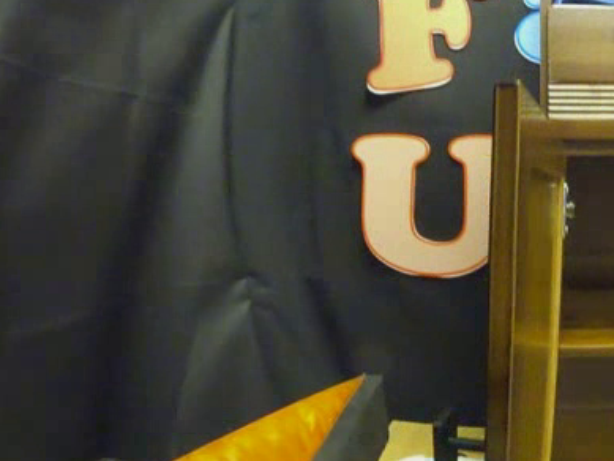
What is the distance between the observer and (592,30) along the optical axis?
37.4cm

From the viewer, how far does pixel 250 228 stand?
1.023 m

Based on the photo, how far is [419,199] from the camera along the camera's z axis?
35.62 inches

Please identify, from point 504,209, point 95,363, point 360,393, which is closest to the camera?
point 360,393

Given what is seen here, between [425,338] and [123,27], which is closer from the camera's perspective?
[123,27]

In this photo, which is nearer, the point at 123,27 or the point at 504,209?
the point at 504,209

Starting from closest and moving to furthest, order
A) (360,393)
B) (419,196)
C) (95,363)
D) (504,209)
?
(360,393) → (504,209) → (95,363) → (419,196)

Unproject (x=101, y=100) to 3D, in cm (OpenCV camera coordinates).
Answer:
(-34.5, -20.9, 74.8)

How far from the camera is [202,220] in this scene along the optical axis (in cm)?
96.2

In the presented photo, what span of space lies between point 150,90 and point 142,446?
2.255 ft

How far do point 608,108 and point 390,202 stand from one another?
1.893 ft

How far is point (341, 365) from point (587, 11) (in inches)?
36.40

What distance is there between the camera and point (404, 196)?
3.012ft

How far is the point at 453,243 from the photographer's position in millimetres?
881

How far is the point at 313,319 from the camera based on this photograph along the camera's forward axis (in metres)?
1.063

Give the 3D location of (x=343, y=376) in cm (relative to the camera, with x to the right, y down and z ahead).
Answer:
(5.8, 36.3, 107.8)

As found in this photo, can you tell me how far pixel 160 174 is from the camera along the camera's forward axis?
88.7cm

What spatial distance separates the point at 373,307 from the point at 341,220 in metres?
0.206

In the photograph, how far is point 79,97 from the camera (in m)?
0.702

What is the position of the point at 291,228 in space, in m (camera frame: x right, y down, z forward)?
(-0.033, -0.004, 1.041)

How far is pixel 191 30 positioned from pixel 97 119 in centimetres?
31.8

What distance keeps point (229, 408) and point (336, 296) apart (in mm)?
352

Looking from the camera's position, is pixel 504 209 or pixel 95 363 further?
pixel 95 363
